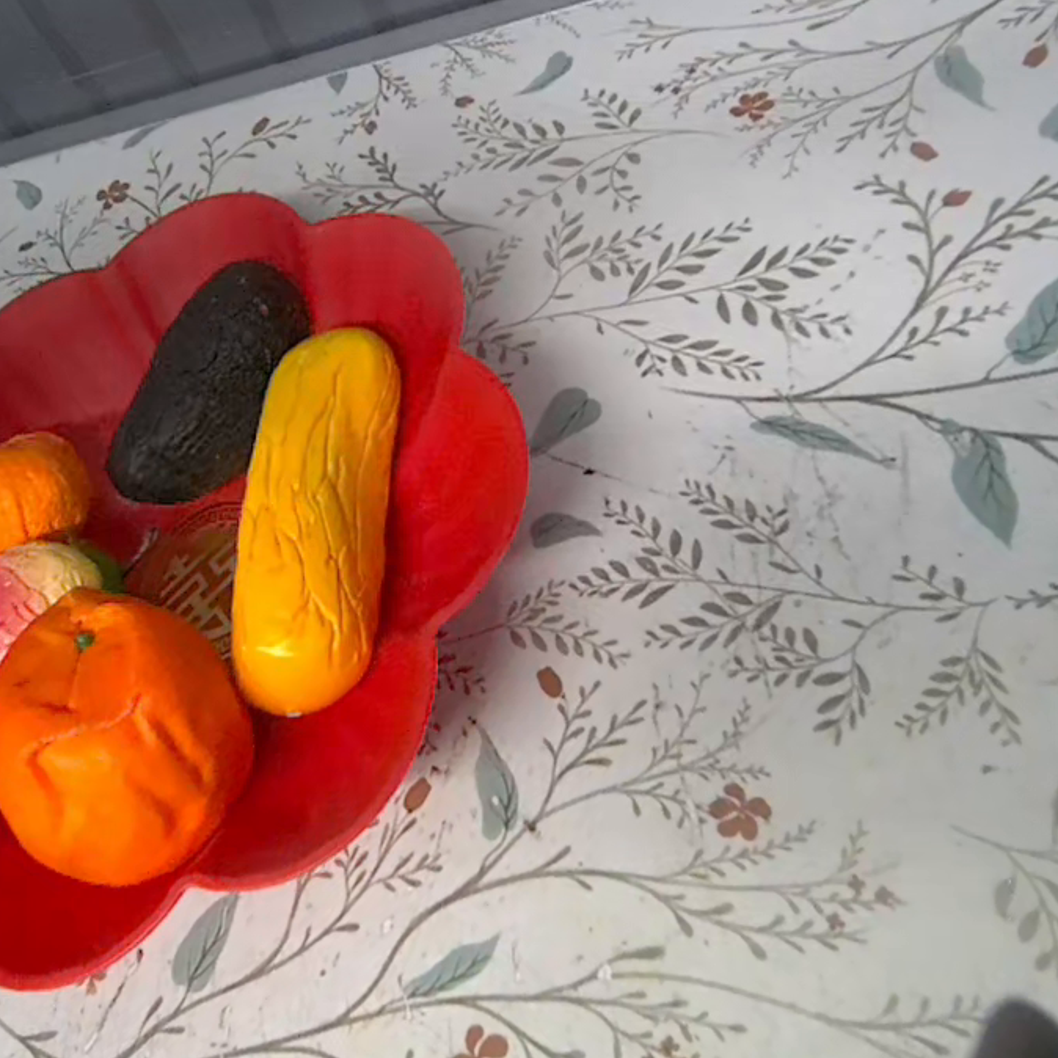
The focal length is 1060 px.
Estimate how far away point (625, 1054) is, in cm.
26.2
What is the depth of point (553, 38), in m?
0.460
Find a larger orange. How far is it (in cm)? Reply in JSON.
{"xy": [118, 722], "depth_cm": 27.9}
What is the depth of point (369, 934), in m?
0.298
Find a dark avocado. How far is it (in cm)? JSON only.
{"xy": [192, 421], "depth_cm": 36.3}
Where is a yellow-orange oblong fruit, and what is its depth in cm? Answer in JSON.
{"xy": [306, 597], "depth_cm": 31.2}
